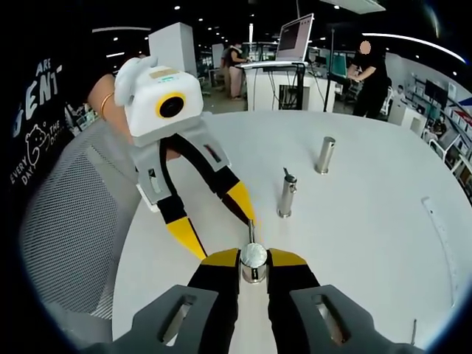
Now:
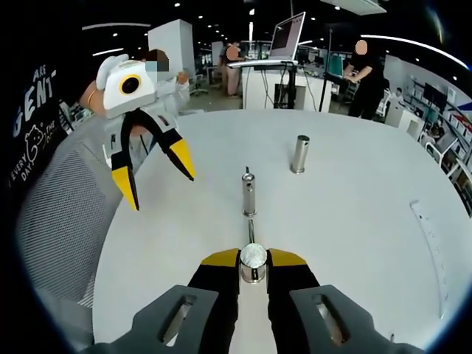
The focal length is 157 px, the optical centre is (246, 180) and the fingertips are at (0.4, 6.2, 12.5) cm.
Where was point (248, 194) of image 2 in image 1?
[289, 195]
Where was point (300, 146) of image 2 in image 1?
[326, 147]
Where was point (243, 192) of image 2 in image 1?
[283, 194]
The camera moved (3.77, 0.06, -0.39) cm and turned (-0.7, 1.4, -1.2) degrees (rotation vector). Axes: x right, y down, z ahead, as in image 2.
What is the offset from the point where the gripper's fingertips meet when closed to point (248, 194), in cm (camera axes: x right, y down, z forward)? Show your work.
In image 1: (289, 195)
Lens distortion: small
Without the rotation = (289, 195) rotated by (0.7, -1.4, 1.2) degrees = (285, 194)
Disparity in x = 285 - 248 = 37 px
Pixels from centre = 285 - 246 = 39 px
Depth = (focal length * move right - pixels from centre * move ahead) / disparity = (157 * 3.77 - 39 * (-0.39)) / 37 = (591.89 - (-15.21)) / 37 = 607.1 / 37 = 16.4 cm
Right of the camera = (x - centre x) * depth / focal length = (248 - 246) * 16.4 / 157 = 0.2 cm
Down from the camera = (y - centre y) * depth / focal length = (194 - 180) * 16.4 / 157 = 1.5 cm
From the fingertips = (right, down, depth) - fingertips = (0.2, 1.5, 16.4) - (0.4, 6.2, 12.5) = (-0.2, -4.7, 3.9) cm
Would closing now pinch that exact spot? no
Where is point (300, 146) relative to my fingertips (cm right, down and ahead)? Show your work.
In image 1: (326, 147)
Lens distortion: too large to triangulate
Depth: about 22.3 cm
Right of the camera: about 8.2 cm
Down from the camera: about -5.1 cm
From the fingertips = (right, down, depth) - fingertips = (8.2, -5.1, 22.3) - (0.4, 6.2, 12.5) = (7.8, -11.3, 9.8) cm
Would closing now pinch that exact spot? no
